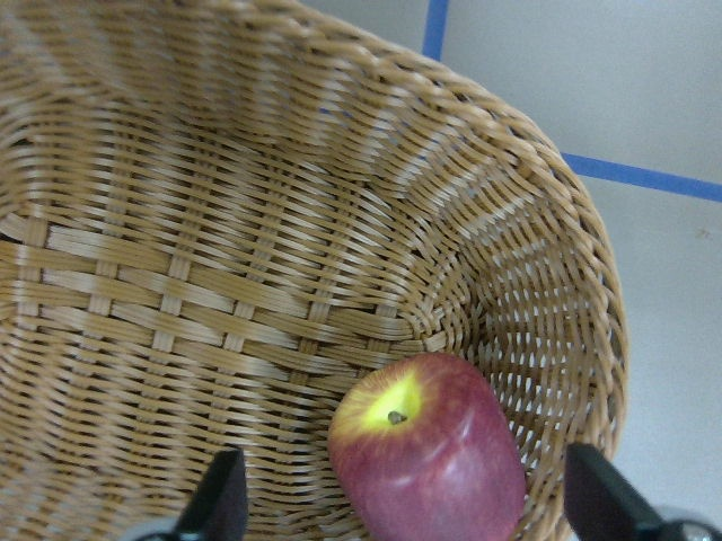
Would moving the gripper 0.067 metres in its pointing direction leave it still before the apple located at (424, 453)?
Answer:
no
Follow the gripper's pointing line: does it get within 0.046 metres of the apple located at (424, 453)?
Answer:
yes
